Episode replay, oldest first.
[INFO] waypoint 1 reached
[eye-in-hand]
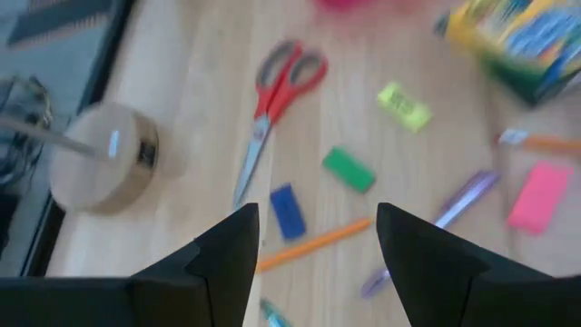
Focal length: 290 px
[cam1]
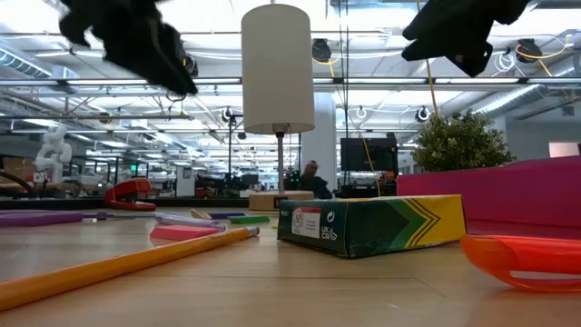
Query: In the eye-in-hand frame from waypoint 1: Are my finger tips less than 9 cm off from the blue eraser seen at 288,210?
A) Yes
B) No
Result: B)
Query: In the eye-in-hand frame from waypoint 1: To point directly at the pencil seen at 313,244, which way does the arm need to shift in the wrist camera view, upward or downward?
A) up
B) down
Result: B)
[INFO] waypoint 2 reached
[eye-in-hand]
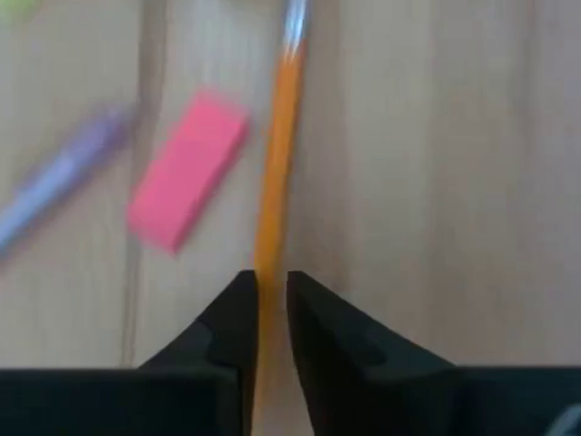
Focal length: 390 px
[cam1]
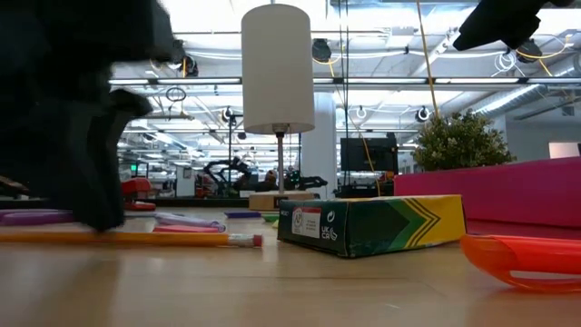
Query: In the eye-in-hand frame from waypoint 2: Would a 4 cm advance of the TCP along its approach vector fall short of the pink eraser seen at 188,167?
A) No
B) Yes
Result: A)
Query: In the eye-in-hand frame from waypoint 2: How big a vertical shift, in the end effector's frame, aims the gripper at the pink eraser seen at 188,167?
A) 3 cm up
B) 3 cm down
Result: A)
